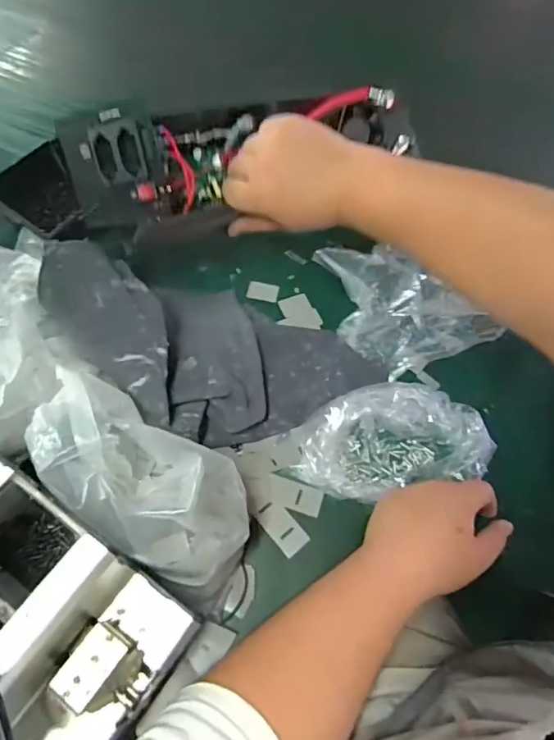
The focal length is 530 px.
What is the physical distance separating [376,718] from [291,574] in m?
0.19

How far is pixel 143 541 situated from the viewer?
366 millimetres

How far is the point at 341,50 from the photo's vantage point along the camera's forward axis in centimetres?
140.1

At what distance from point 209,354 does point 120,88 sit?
1.10 m

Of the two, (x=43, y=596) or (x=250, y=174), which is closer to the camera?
(x=43, y=596)

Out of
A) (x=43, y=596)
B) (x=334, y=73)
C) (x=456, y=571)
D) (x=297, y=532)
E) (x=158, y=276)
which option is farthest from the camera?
(x=334, y=73)

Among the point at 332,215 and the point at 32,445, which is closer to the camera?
the point at 32,445

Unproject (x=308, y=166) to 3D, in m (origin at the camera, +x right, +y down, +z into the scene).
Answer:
(0.026, -0.167, 0.437)

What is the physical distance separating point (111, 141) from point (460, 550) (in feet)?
1.41

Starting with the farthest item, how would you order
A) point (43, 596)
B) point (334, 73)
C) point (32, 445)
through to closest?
point (334, 73) → point (32, 445) → point (43, 596)

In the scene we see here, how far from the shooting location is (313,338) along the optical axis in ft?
1.84

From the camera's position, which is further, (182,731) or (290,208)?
(290,208)

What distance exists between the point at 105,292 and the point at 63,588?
10.04 inches

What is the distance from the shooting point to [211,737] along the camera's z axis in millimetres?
329

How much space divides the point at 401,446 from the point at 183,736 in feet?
0.99

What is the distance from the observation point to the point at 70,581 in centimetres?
31.3

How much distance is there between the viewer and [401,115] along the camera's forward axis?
52.04 inches

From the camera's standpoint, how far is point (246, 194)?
458 mm

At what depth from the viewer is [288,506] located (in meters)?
0.48

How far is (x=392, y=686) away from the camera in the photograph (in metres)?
0.52

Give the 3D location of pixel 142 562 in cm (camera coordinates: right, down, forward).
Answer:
(-9.2, 13.1, 36.4)

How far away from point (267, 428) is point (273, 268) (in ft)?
0.89

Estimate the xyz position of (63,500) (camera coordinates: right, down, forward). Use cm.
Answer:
(-13.9, 8.5, 34.8)
